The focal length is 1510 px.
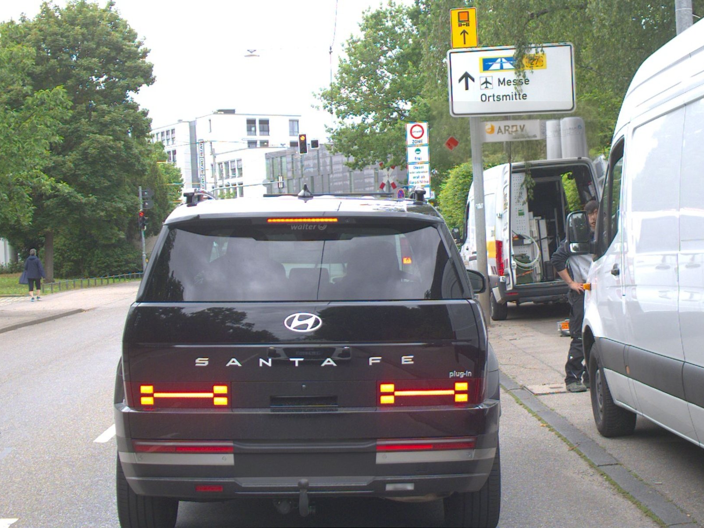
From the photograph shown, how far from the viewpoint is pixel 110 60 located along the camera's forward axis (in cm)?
5912

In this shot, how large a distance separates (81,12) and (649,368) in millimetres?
54887

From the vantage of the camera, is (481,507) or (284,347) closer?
(284,347)

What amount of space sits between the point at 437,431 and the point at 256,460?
31.8 inches

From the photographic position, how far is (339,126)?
66042mm

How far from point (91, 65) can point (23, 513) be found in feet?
173

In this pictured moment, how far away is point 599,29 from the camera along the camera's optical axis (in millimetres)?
24027

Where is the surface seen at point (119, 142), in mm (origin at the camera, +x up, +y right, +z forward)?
(4705, -9047, 58705)

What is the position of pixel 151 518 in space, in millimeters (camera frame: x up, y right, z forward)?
(-1231, -979, 7350)

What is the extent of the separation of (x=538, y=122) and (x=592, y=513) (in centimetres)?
1616

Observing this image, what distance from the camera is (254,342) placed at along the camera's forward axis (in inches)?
259

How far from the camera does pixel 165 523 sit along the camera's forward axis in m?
7.39

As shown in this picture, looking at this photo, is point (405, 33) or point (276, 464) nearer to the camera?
point (276, 464)

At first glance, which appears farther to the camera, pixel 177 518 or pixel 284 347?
pixel 177 518

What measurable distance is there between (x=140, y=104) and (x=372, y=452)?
5549 cm

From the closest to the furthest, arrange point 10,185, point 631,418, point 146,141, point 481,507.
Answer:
point 481,507 → point 631,418 → point 10,185 → point 146,141

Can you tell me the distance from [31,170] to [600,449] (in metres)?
28.1

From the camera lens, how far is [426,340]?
665 centimetres

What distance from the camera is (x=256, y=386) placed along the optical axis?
6.70 m

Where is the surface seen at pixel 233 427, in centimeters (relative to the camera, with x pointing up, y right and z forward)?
(-72, -52, 665)

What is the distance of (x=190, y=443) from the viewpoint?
21.8 feet

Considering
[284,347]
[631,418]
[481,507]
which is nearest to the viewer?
[284,347]

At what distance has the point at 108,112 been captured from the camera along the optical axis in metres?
59.3
